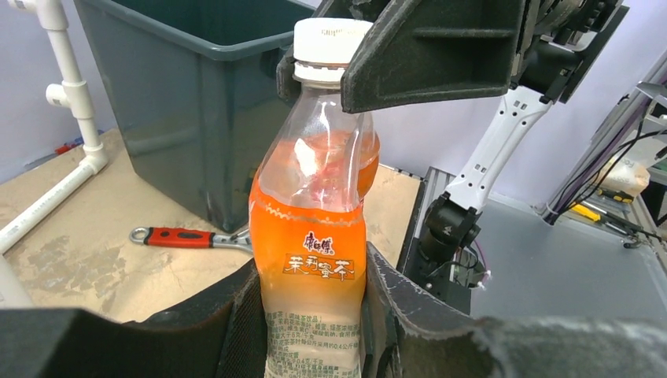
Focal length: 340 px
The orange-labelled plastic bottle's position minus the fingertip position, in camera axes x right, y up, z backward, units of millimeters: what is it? (0, 30, 38)
